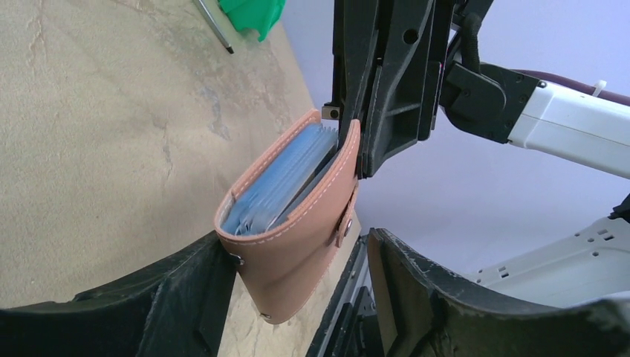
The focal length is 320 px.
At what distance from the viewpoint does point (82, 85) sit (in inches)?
7.83

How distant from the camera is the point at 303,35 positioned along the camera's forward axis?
66.9cm

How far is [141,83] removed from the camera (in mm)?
244

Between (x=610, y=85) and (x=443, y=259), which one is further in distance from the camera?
(x=443, y=259)

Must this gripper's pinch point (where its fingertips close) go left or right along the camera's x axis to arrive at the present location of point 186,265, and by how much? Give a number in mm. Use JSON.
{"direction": "left", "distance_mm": 31}

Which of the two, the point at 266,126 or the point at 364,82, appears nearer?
the point at 364,82

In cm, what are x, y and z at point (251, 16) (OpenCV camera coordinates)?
(-8.7, -21.0, 41.0)

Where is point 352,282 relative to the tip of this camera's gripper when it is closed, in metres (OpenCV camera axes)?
(0.062, 0.143, 0.372)

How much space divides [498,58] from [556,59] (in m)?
0.09

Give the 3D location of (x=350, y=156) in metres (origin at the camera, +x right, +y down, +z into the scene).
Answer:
(0.013, -0.010, 0.133)

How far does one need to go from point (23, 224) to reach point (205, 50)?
0.826 ft

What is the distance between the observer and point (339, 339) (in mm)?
401

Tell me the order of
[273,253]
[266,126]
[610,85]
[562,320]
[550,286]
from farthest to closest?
[610,85] → [266,126] → [550,286] → [273,253] → [562,320]

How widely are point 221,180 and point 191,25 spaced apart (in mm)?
170

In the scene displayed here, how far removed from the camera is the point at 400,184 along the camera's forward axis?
681 millimetres

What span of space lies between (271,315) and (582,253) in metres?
0.34

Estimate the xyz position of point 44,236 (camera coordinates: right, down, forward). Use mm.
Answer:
(-134, 27, 155)

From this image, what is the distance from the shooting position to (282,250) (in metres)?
0.12

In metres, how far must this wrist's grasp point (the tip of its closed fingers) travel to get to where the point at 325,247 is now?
0.01

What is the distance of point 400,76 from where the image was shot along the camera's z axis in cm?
16.5

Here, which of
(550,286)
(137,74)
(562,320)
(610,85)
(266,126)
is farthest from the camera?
(610,85)

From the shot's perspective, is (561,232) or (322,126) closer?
(322,126)

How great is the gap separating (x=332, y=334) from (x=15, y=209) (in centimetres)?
34.3

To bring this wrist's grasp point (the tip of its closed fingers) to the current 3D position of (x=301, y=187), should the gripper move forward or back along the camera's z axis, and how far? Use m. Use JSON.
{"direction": "back", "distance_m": 0.025}

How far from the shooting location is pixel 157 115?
248 mm

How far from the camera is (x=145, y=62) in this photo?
25.5 cm

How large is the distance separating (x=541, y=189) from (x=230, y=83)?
584 mm
